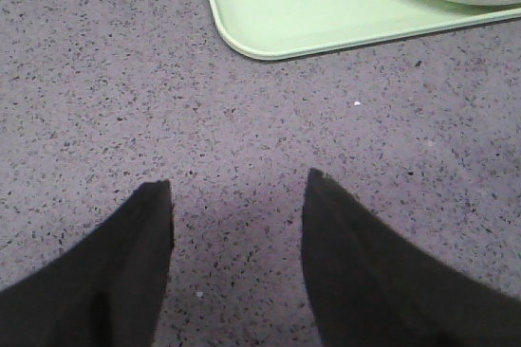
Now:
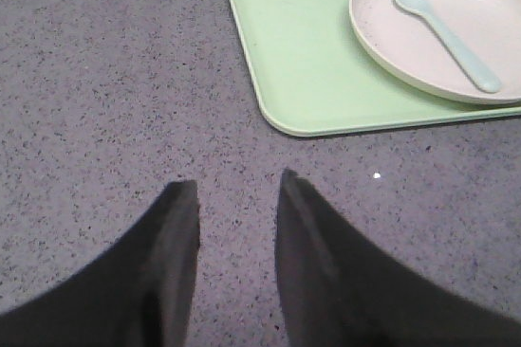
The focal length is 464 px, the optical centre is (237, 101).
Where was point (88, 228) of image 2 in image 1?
[8, 193]
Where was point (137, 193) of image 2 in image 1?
[66, 145]
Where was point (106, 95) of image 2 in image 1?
[21, 16]
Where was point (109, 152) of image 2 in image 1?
[29, 93]
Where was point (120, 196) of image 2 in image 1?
[46, 150]
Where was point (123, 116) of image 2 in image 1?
[44, 43]
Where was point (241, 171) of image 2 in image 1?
[195, 108]
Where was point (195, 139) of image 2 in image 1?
[136, 70]
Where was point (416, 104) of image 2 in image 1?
[407, 9]
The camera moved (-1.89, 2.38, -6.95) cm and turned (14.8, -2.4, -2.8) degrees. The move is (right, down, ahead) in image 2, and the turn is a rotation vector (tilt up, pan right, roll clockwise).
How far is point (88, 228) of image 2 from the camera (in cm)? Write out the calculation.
In image 1: (8, 193)
Lens distortion: small
Without the rotation = (8, 193) rotated by (-14.8, 2.4, 2.8) degrees = (6, 312)
Disparity in y = 312 − 228 = 84 px
Pixels from centre = 312 − 101 = 211 px
Depth = (focal length × move down − pixels from centre × move ahead) / disparity = (464 × 2.38 − 211 × (-6.95)) / 84 = (1104.32 − (-1466.45)) / 84 = 2570.77 / 84 = 30.6 cm
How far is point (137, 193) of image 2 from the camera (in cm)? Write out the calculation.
In image 1: (66, 145)
Lens distortion: small
Without the rotation = (66, 145) rotated by (-14.8, 2.4, 2.8) degrees = (74, 262)
Disparity in y = 262 − 193 = 69 px
Pixels from centre = 262 − 101 = 161 px
Depth = (focal length × move down − pixels from centre × move ahead) / disparity = (464 × 2.38 − 161 × (-6.95)) / 69 = (1104.32 − (-1118.95)) / 69 = 2223.27 / 69 = 32.2 cm
